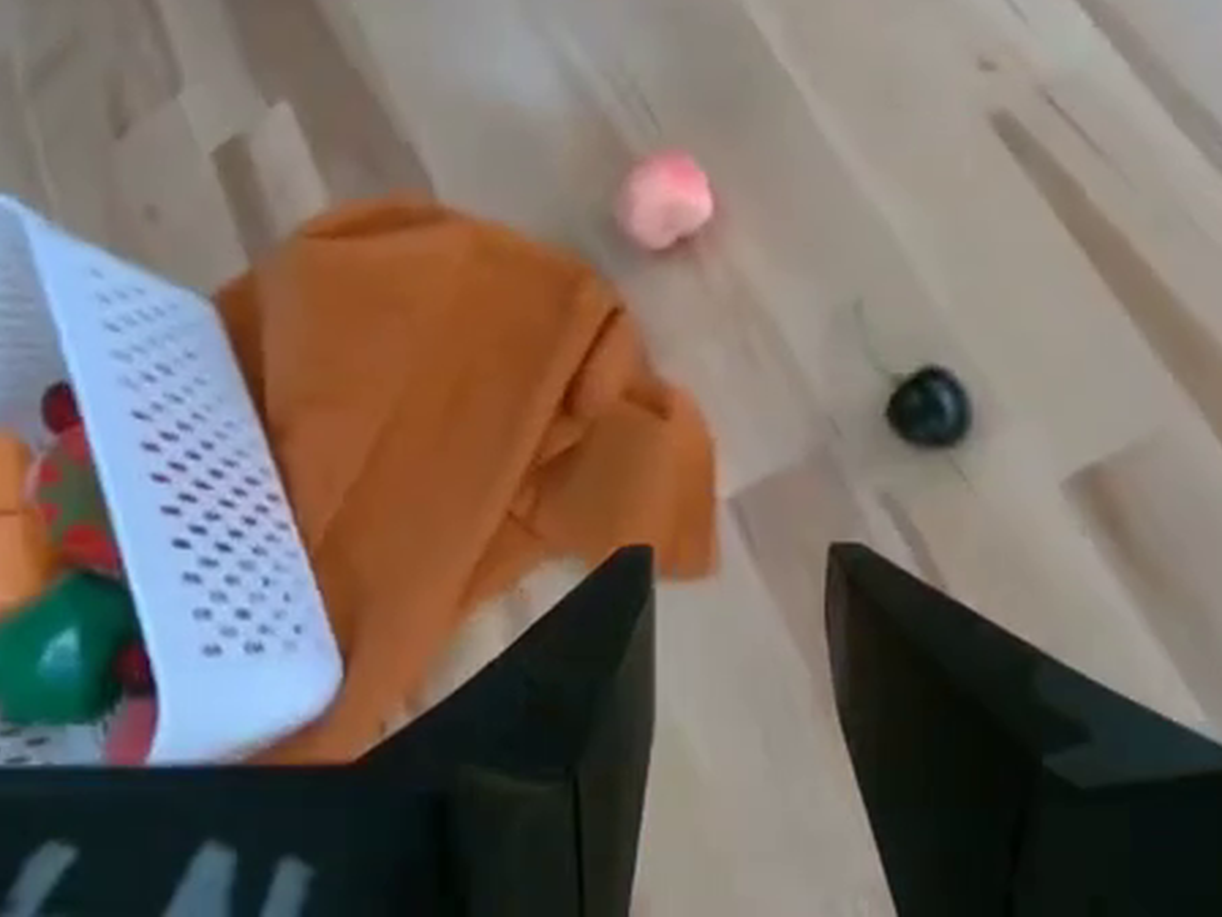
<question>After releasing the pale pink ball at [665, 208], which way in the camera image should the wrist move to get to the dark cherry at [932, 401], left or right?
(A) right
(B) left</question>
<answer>A</answer>
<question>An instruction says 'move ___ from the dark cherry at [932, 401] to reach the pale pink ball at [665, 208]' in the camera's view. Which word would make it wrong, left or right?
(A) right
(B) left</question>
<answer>A</answer>
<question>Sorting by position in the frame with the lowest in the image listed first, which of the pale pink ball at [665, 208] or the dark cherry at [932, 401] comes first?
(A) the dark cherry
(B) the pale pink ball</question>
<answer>A</answer>
